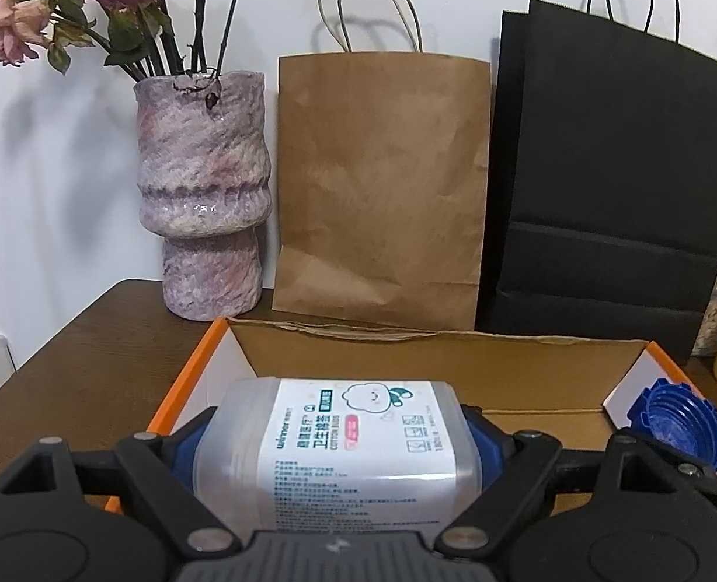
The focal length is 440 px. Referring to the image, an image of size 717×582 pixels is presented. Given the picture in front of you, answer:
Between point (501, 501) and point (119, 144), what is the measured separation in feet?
1.804

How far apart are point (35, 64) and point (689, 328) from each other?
0.868 meters

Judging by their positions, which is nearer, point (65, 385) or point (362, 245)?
point (65, 385)

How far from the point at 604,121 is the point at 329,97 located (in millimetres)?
251

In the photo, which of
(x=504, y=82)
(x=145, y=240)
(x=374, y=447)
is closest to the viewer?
(x=374, y=447)

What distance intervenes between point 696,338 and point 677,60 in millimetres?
289

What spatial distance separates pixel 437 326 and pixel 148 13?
0.387 metres

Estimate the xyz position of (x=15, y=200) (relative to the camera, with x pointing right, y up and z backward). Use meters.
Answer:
(-0.514, 0.144, -0.498)

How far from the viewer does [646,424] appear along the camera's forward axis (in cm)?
14.4

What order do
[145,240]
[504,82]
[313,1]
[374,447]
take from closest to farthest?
[374,447], [504,82], [313,1], [145,240]

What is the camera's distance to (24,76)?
0.419 meters

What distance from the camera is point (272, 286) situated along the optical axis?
48.5cm

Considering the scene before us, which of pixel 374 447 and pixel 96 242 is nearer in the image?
pixel 374 447

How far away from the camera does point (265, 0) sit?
1.254ft

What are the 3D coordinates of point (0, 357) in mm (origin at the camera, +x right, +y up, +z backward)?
(-686, -123, -622)

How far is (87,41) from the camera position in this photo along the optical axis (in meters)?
0.284

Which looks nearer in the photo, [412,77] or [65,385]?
[65,385]

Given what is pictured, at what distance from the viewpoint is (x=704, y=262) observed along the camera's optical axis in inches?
13.34

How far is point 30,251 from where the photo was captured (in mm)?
530

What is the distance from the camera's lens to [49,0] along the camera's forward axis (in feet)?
0.764

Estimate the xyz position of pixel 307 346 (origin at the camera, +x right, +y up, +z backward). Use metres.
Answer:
(-0.034, -0.038, -0.295)

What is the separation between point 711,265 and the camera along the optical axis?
33.8 centimetres

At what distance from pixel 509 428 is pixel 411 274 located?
0.174m
